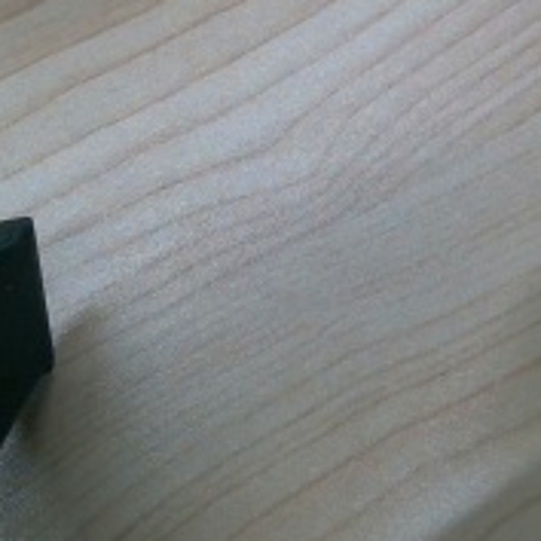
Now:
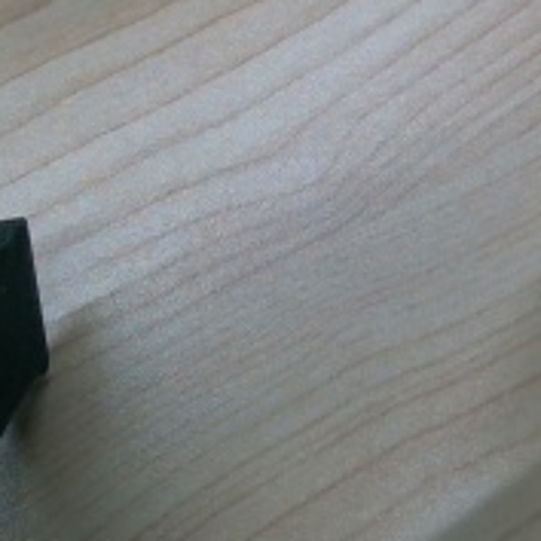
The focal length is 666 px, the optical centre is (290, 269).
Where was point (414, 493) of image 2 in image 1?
[406, 482]
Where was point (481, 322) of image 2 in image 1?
[472, 313]
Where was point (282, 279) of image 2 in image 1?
[275, 272]
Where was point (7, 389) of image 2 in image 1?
on the gripper
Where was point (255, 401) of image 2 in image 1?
[248, 392]
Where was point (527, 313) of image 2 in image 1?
[517, 304]
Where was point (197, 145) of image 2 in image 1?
[190, 140]
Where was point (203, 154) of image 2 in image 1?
[196, 149]
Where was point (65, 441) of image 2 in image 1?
[60, 433]
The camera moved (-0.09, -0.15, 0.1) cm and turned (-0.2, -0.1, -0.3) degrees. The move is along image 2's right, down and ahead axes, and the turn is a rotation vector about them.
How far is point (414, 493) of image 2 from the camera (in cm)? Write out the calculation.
In image 1: (406, 482)
Lens distortion: small
With the camera's turn undone = (406, 482) rotated by (0.2, 0.1, 0.3) degrees = (406, 480)
Disparity in y = 480 − 493 = -13 px
Pixels from centre = 480 − 269 = 211 px
Depth = (focal length × move down − pixels from centre × move ahead) ÷ disparity = (666 × (-0.15) − 211 × 0.1) ÷ (-13) = (-99.9 − 21.1) ÷ (-13) = -121 ÷ (-13) = 9.3 cm
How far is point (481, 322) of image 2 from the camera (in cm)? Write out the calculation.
In image 1: (472, 313)
Lens distortion: small
With the camera's turn undone = (472, 313) rotated by (0.2, 0.1, 0.3) degrees = (473, 312)
Disparity in y = 312 − 322 = -10 px
Pixels from centre = 312 − 269 = 43 px
Depth = (focal length × move down − pixels from centre × move ahead) ÷ disparity = (666 × (-0.15) − 43 × 0.1) ÷ (-10) = (-99.9 − 4.3) ÷ (-10) = -104.2 ÷ (-10) = 10.4 cm
